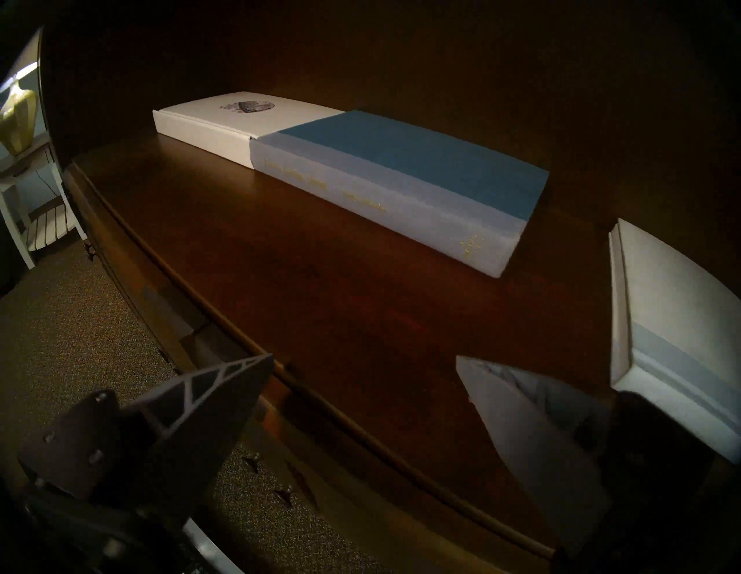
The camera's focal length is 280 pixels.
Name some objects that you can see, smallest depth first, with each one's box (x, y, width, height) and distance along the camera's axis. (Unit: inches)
blue and white book: [250, 111, 298, 166], 6.9 in
white book: [153, 92, 189, 76], 10.3 in

